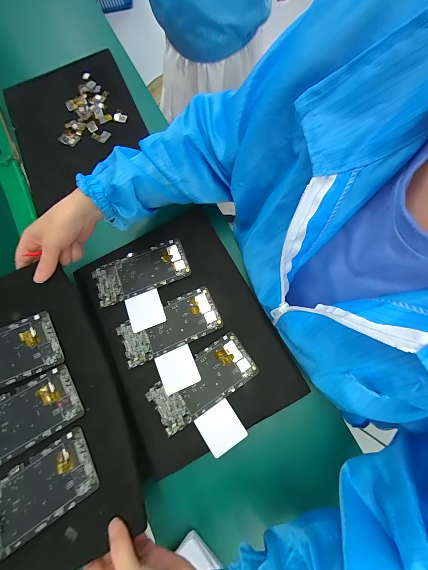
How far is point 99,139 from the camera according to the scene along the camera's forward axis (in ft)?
1.63

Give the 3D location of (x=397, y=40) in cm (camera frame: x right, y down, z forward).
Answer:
(11.3, -15.0, 15.2)

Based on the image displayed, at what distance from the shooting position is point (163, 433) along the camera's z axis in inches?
13.66

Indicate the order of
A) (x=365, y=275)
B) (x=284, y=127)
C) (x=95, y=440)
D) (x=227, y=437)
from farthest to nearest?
(x=227, y=437) → (x=95, y=440) → (x=284, y=127) → (x=365, y=275)

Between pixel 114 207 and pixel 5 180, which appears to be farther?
pixel 5 180

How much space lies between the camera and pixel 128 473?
0.963ft

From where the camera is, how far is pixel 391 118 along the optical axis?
16.2cm

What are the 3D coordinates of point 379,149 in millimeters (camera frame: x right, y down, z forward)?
(112, -92, 168)

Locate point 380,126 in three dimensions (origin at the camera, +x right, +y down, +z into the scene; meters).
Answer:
(0.112, -0.107, 0.167)

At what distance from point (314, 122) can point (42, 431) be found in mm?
440

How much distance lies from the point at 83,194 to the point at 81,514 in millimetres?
366

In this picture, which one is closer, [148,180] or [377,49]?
[377,49]

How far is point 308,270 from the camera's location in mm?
266

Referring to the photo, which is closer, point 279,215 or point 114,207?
point 279,215

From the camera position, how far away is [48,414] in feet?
1.02

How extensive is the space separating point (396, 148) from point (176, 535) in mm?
480

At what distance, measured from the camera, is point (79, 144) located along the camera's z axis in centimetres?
51.0

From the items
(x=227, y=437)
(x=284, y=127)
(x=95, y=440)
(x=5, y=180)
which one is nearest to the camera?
(x=284, y=127)

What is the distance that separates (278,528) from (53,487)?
254mm

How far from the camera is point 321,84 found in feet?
0.61

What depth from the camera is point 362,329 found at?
0.18 metres

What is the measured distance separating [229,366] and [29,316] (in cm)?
28.1

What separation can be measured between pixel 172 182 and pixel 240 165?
103mm
